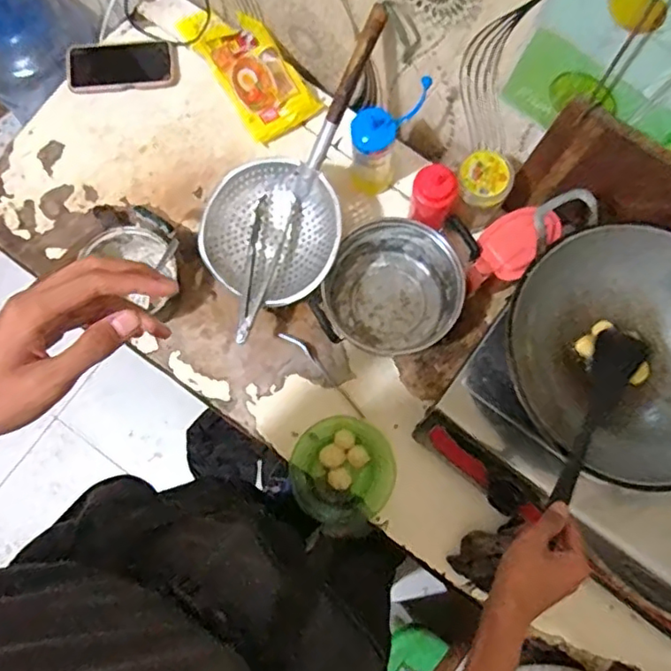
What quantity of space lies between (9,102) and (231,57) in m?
0.756

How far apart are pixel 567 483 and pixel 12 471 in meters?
1.295

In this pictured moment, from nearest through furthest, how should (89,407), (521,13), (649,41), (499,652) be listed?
1. (499,652)
2. (649,41)
3. (521,13)
4. (89,407)

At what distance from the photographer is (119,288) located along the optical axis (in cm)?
36.5

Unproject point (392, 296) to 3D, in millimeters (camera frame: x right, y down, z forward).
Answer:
(87, -60, 919)

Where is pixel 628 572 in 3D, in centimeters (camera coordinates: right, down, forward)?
(38.9, 31.5, 79.8)

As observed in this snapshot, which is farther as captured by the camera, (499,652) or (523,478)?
(523,478)

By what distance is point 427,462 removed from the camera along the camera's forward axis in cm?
87.2

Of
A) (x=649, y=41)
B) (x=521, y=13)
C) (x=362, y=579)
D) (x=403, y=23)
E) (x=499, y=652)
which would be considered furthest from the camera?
(x=362, y=579)

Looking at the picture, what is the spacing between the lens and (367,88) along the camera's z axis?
2.806ft

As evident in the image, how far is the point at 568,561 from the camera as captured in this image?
551 mm

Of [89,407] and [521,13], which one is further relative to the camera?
[89,407]

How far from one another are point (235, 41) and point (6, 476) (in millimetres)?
1118

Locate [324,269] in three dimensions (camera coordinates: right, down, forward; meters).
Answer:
(-0.014, -0.091, 0.820)

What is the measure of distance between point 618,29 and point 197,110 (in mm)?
625

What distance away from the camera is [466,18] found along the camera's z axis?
0.672 meters

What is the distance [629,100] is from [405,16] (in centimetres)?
29.0

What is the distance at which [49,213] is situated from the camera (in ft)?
3.062

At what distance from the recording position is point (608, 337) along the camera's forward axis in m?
0.752

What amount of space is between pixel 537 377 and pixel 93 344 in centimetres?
58.4

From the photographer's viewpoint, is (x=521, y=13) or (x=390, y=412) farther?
(x=390, y=412)

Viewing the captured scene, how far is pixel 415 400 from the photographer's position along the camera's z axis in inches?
34.64

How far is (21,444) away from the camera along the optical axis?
1.429m
